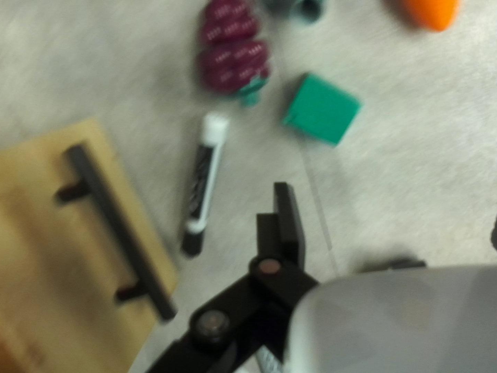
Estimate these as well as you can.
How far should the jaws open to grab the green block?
4.0 cm
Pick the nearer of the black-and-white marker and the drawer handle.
the drawer handle
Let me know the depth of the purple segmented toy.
22.1 cm
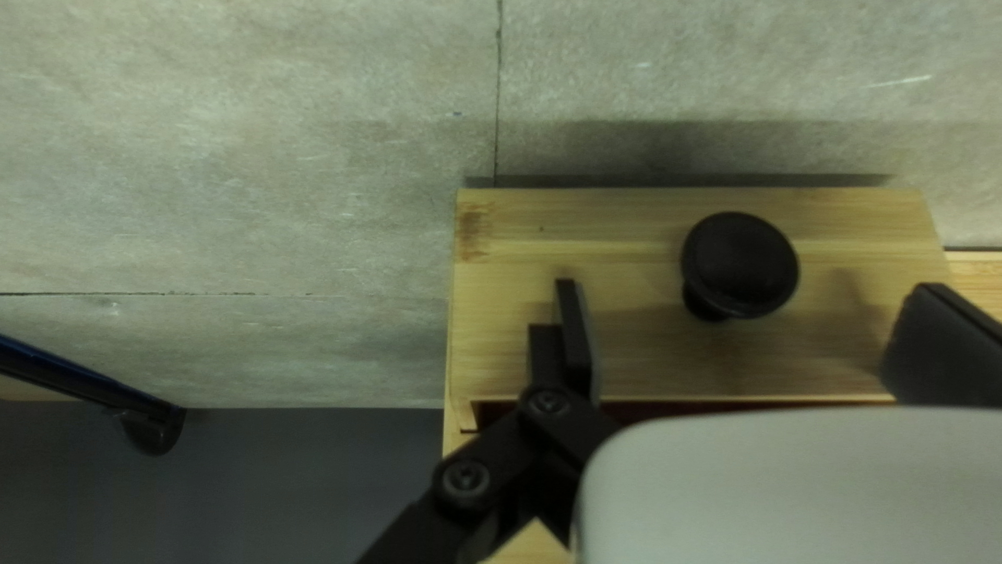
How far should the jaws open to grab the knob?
3.2 cm
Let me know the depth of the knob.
15.9 cm
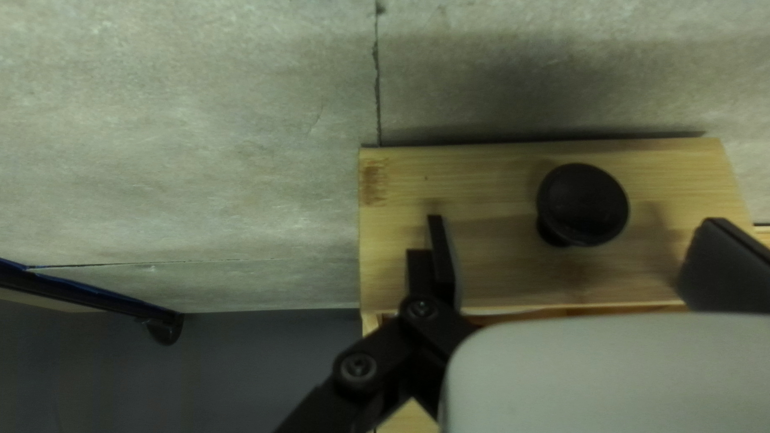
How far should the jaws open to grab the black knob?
3.3 cm
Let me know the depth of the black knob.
15.8 cm
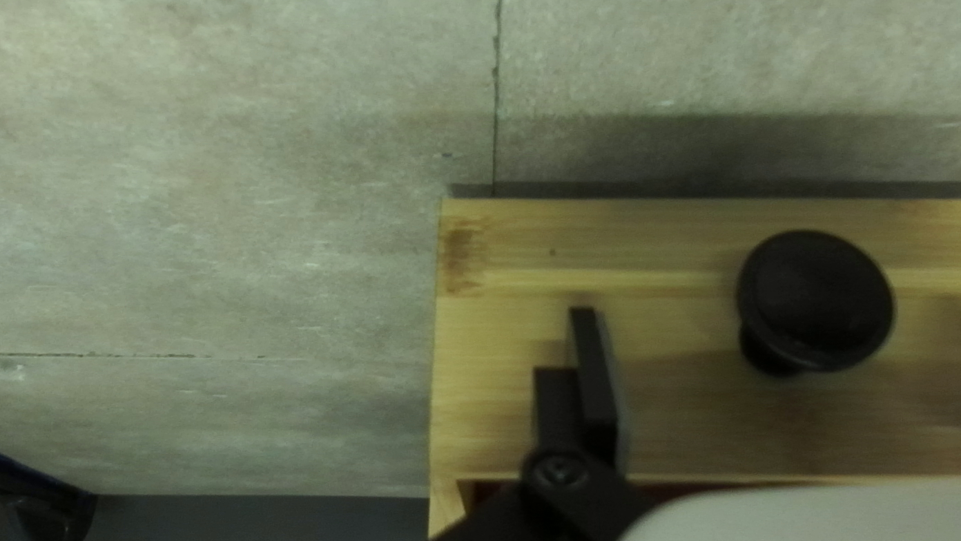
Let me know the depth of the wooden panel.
17.4 cm
